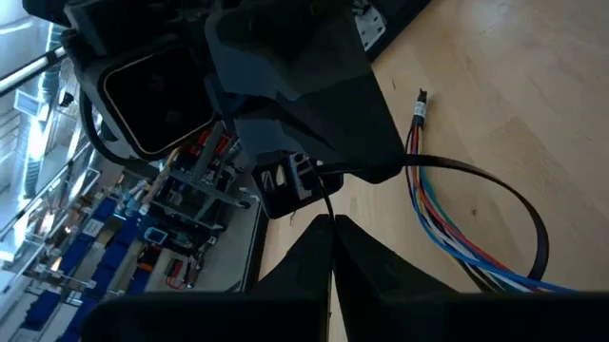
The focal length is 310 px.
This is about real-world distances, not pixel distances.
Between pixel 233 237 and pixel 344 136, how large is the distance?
11.668ft

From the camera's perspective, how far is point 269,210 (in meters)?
0.190

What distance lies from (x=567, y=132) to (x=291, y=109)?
0.194 metres

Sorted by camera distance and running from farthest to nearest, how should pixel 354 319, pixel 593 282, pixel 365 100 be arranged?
pixel 593 282 → pixel 365 100 → pixel 354 319

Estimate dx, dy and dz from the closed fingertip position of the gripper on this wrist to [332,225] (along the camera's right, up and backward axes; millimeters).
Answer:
(-2, 3, 16)

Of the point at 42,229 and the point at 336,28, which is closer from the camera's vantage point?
the point at 336,28

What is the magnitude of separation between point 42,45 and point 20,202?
6.749 feet

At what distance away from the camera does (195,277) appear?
3.905m

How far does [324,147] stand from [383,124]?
21 millimetres

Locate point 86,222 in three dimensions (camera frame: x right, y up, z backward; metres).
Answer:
(-3.017, -0.672, -4.174)

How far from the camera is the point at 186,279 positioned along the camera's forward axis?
388.1 centimetres

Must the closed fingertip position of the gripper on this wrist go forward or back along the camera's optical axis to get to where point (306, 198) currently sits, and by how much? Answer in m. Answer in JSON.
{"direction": "forward", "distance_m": 0.088}

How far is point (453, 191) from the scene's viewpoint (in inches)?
9.77

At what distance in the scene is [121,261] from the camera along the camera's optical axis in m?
4.182

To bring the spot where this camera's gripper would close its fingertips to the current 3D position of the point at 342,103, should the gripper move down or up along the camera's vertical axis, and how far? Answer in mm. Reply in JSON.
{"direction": "up", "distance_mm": 42}

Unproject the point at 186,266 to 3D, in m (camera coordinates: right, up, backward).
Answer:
(-1.544, -1.199, -3.960)

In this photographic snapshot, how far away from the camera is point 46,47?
3662 mm

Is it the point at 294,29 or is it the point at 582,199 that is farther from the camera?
the point at 582,199

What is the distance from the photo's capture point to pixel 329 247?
0.077 meters

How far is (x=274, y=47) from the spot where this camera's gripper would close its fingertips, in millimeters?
70

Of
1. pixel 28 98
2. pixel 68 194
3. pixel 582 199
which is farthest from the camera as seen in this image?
pixel 68 194

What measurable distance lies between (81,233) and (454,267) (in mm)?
5083

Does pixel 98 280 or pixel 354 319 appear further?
pixel 98 280

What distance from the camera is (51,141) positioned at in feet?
13.797

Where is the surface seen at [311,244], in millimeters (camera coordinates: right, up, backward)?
(1, -18, -78)

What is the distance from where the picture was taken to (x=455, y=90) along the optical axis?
30.6cm

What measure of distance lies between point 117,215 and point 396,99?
465.4 cm
